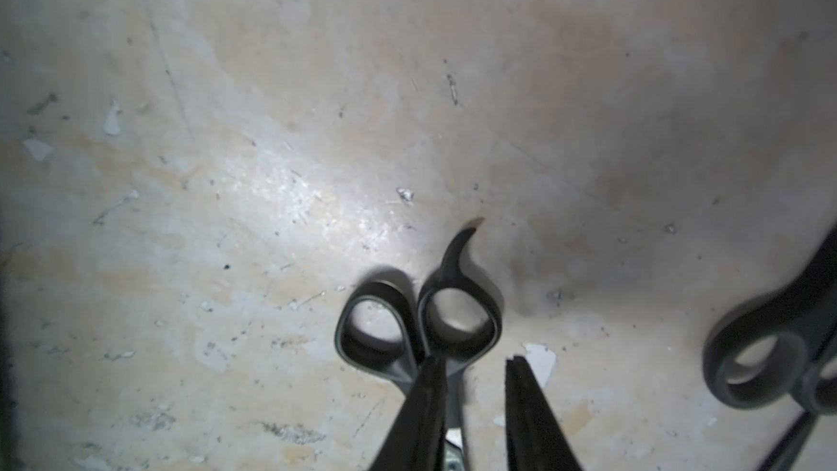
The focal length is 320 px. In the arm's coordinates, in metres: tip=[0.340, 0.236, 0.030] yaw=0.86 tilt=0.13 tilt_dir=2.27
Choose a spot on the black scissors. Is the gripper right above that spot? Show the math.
Black scissors: pixel (390, 360)
Spot straight below the gripper: (463, 333)
Gap right in the picture ≈ -0.026 m
Gap up in the picture ≈ -0.009 m
Picture right, in the arm's axes = (cos(yaw), sin(yaw)) = (cos(0.86), sin(0.86)) = (0.652, 0.758)
Picture up, in the arm's axes = (-sin(yaw), cos(yaw)) = (-0.758, 0.652)
Move = gap right × picture right + gap up × picture up = -0.026 × (0.652, 0.758) + (-0.009) × (-0.758, 0.652) = (-0.010, -0.026) m
Target = tip + move = (0.340, 0.236) + (-0.010, -0.026) = (0.330, 0.210) m
Distance to move = √((-0.010)² + (-0.026)²) = 0.028 m
Lined up (within 0.02 m)? 0.028 ≥ 0.02, so no
